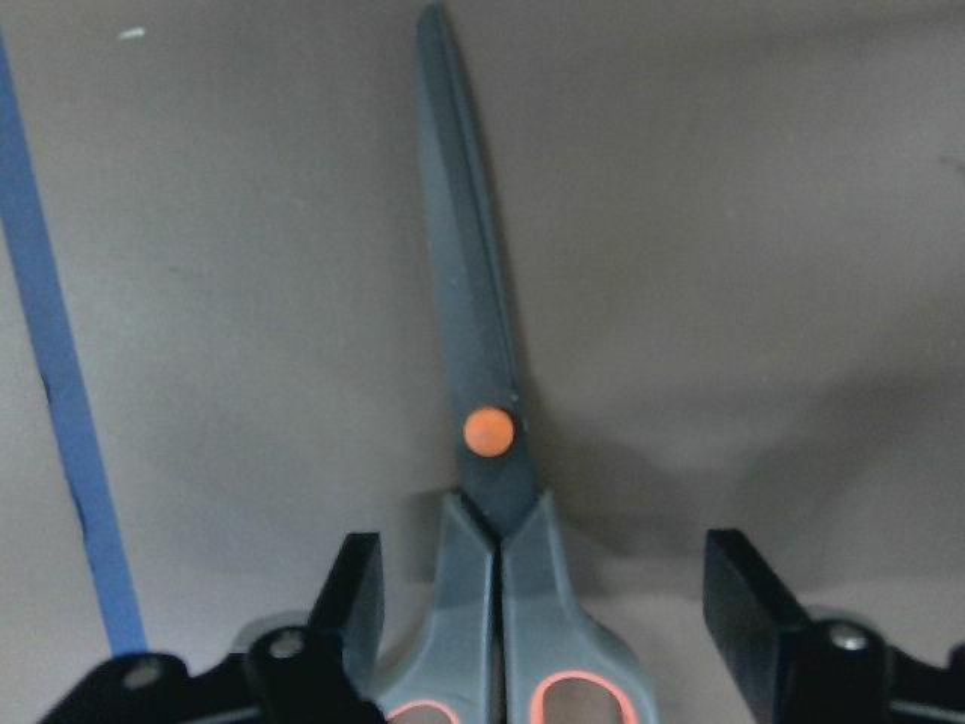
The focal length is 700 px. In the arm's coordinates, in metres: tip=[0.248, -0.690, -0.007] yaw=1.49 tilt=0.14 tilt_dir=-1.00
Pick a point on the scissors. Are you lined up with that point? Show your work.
Scissors: at (504, 592)
Going straight down, the gripper lands at: (540, 614)
Error right in the image ≈ -0.007 m
Error up in the image ≈ 0.014 m
Image right, in the arm's axes = (cos(yaw), sin(yaw)) = (cos(1.49), sin(1.49)) = (0.081, 0.997)
Image up, in the arm's axes = (-sin(yaw), cos(yaw)) = (-0.997, 0.081)
Move = error right × image right + error up × image up = -0.007 × (0.081, 0.997) + 0.014 × (-0.997, 0.081) = (-0.015, -0.006) m
Target = tip + move = (0.248, -0.690) + (-0.015, -0.006) = (0.233, -0.696) m
Distance to move = √((-0.015)² + (-0.006)²) = 0.016 m
Lined up (within 0.02 m)? 0.016 < 0.02, so yes
